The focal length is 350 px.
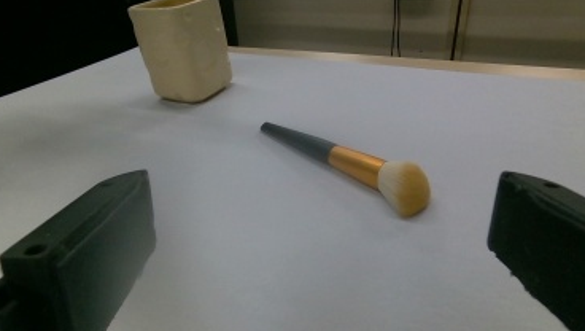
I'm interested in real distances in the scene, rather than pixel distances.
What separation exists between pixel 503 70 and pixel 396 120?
21.8cm

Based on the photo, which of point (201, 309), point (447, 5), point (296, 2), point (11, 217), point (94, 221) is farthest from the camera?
point (296, 2)

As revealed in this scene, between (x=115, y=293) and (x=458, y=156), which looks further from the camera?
(x=458, y=156)

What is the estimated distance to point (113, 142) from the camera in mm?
347

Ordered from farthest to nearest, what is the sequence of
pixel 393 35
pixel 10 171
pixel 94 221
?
pixel 393 35
pixel 10 171
pixel 94 221

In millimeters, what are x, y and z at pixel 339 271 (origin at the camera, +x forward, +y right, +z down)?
(190, 26, 58)

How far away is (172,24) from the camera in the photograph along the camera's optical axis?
349 millimetres

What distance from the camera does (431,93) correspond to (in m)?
0.367

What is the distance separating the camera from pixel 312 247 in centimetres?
20.7

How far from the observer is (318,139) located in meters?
0.281

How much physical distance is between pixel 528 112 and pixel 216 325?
314 mm

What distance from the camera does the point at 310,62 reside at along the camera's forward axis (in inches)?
19.24

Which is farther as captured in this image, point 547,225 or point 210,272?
point 210,272

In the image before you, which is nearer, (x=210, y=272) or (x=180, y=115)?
(x=210, y=272)

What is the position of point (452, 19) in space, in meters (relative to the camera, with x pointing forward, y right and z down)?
(1.319, 0.616, -0.561)

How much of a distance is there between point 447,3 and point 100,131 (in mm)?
1350

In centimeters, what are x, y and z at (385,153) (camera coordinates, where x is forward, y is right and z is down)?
(28.0, 7.5, -1.0)

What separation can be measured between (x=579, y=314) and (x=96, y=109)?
1.587 feet

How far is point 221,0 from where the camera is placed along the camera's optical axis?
1.351m

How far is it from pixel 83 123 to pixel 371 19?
132.7cm

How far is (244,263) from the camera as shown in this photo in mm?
202

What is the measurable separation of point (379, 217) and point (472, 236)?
0.054 m

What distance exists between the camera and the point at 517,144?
0.272 m
